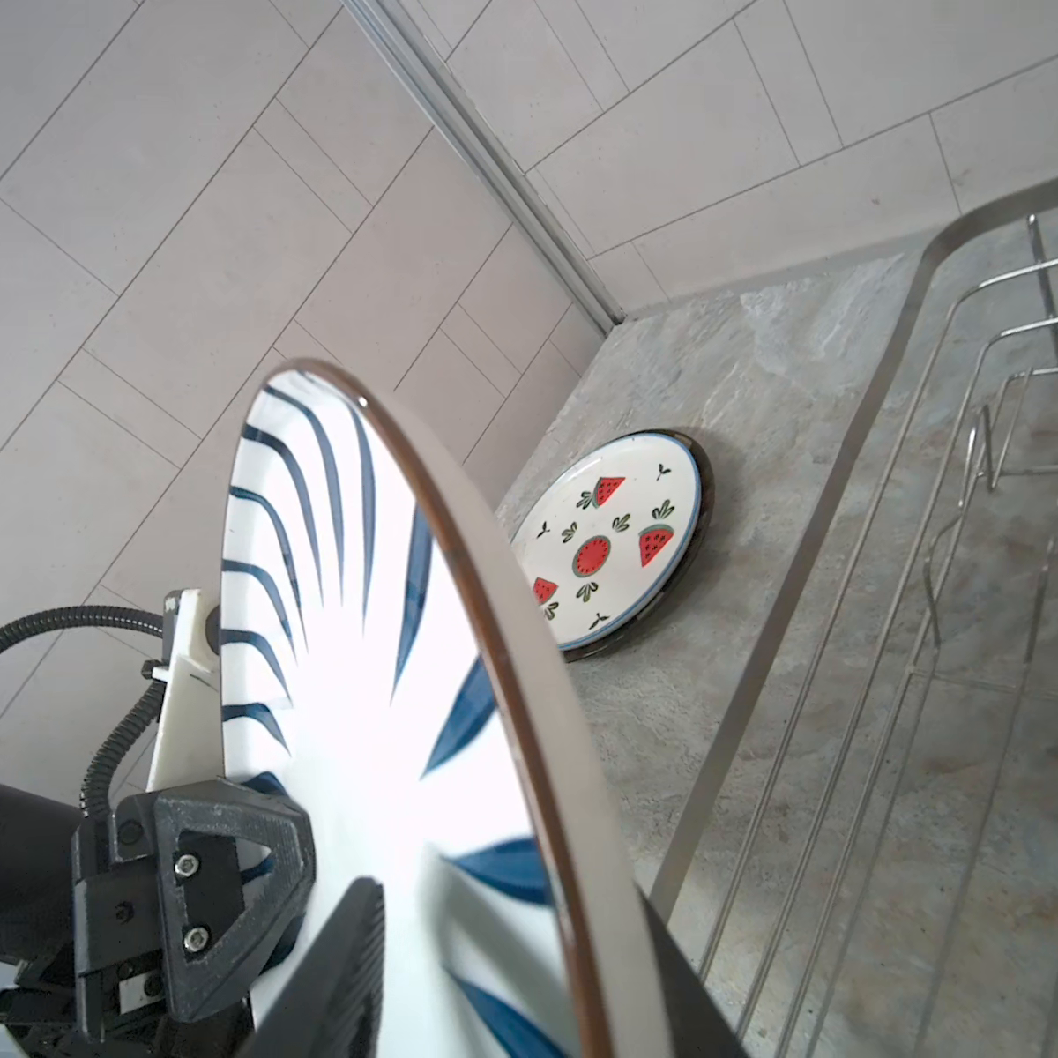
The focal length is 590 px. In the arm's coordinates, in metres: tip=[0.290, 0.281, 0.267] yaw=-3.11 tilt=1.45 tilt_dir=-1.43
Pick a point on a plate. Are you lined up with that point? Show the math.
Plate: at (610, 531)
Spot straight below the gripper: (469, 910)
Gap right in the image ≈ -0.033 m (measured parallel to the ground, though from here the point appears right of the landing spot)
Gap up in the image ≈ 0.375 m
Image right, in the arm's axes = (cos(yaw), sin(yaw)) = (cos(-3.11), sin(-3.11)) = (-1.000, -0.032)
Image up, in the arm's axes = (-sin(yaw), cos(yaw)) = (0.032, -1.000)
Move = gap right × image right + gap up × image up = -0.033 × (-1.000, -0.032) + 0.375 × (0.032, -1.000) = (0.045, -0.374) m
New position = tip + move = (0.290, 0.281) + (0.045, -0.374) = (0.335, -0.093) m
Distance to move = √(0.045² + (-0.374)²) = 0.377 m
Lined up (within 0.02 m)? 0.377 ≥ 0.02, so no
